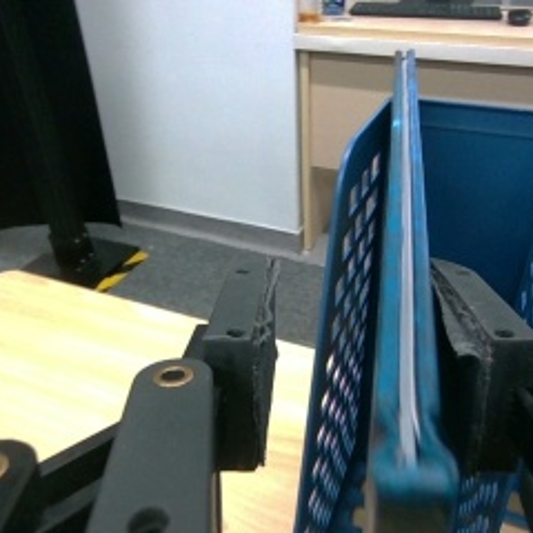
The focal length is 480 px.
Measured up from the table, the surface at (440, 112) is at 0.27 metres.
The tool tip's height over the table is 0.27 metres.
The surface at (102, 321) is 0.00 metres above the table.
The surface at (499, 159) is 0.25 metres above the table.
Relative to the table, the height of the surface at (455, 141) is 0.26 metres.
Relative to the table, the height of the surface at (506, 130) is 0.26 metres.
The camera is 0.35 metres above the table.
